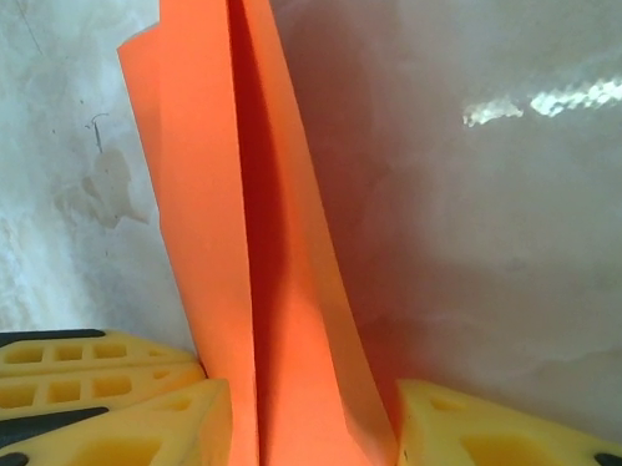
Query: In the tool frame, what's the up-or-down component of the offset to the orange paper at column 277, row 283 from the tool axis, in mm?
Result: Up: 10 mm
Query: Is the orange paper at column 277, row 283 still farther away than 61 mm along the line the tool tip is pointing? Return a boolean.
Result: False
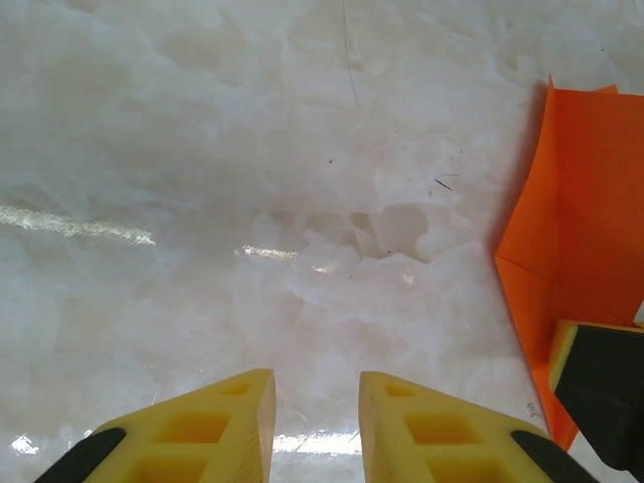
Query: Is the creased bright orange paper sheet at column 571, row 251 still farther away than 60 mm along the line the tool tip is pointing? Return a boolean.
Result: True
